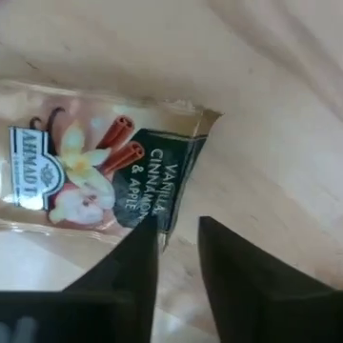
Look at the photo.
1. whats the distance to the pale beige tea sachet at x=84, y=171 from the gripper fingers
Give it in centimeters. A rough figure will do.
Around 4 cm to the pale beige tea sachet at x=84, y=171.
